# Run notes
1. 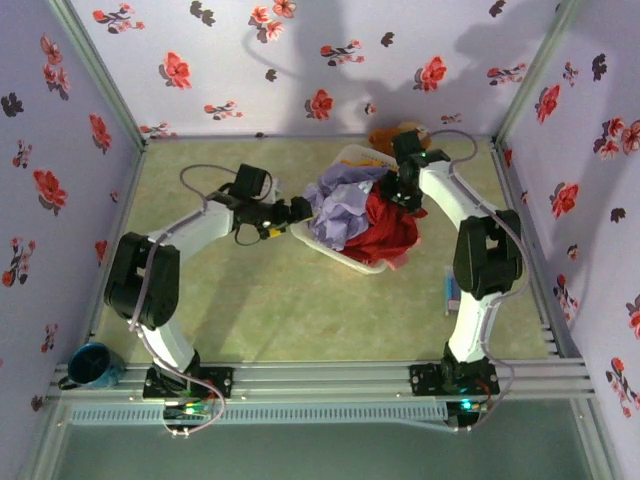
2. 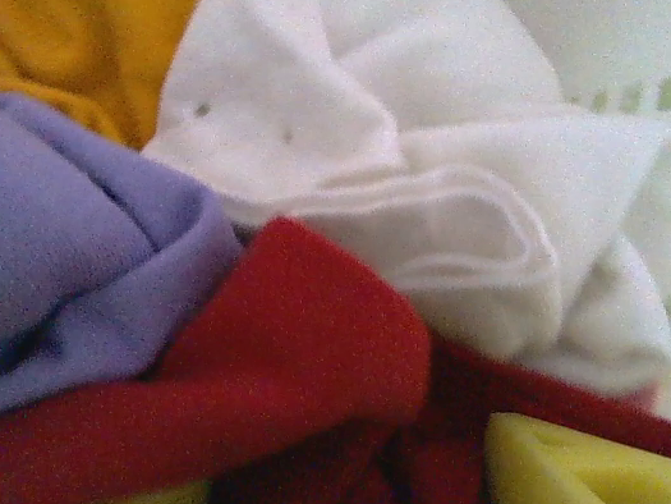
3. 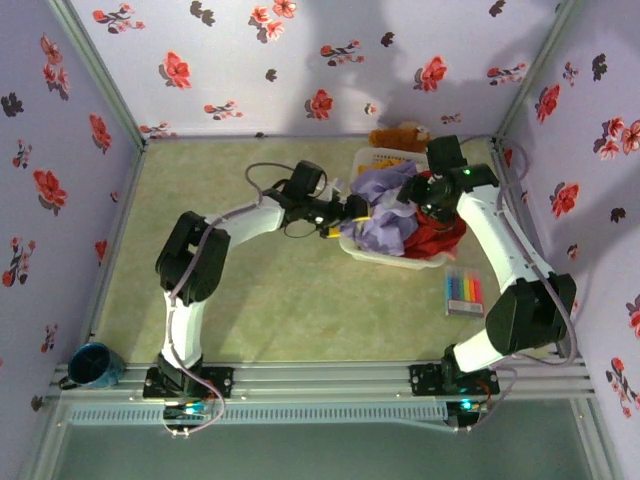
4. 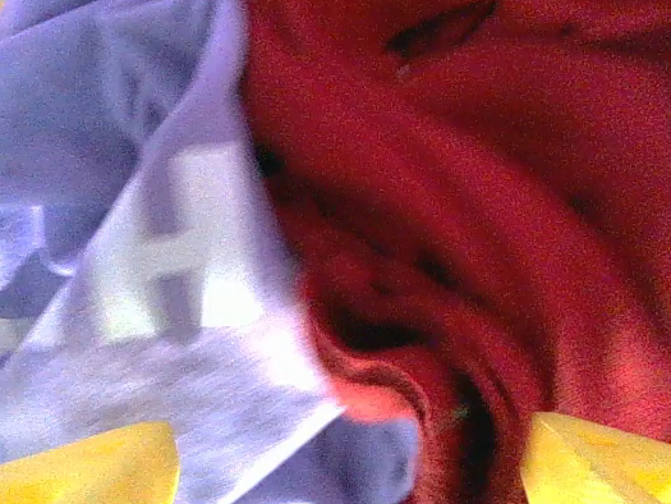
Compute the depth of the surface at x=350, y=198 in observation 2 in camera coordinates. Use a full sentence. The surface at x=350, y=198 in observation 2 has a depth from the camera of 3.6in.
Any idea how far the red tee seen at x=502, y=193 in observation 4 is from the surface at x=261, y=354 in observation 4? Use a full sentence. Measured point to point, the red tee seen at x=502, y=193 in observation 4 and the surface at x=261, y=354 in observation 4 are 2.9in apart.
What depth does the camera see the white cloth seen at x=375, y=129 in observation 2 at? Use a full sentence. As far as I can tell, the white cloth seen at x=375, y=129 in observation 2 is 3.9in from the camera.
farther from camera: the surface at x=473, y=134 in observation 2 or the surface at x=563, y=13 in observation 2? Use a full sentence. As for the surface at x=473, y=134 in observation 2 and the surface at x=563, y=13 in observation 2, the farther away is the surface at x=563, y=13 in observation 2.
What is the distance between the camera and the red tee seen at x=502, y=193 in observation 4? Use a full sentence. Seen from the camera, the red tee seen at x=502, y=193 in observation 4 lies at a depth of 4.9in.
